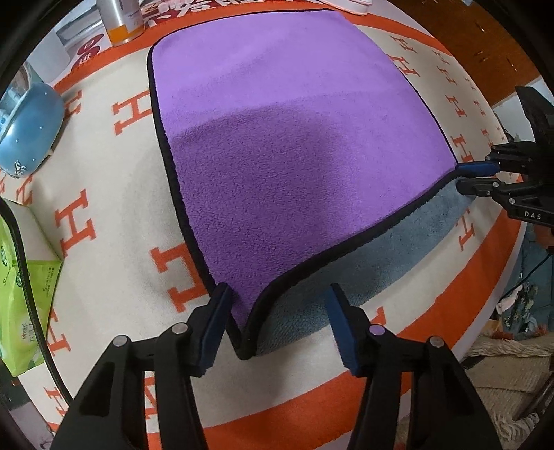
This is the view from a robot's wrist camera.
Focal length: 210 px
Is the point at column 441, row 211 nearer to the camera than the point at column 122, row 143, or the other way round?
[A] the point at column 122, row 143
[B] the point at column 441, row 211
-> A
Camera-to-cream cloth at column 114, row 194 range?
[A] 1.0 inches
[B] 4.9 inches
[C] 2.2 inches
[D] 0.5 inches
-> B
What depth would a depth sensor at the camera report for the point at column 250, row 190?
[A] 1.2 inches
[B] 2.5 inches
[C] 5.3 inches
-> C
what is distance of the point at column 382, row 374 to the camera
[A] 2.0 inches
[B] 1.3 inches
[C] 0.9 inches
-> A
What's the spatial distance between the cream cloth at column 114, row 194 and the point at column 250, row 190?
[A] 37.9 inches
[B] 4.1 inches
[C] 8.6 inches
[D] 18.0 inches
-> B
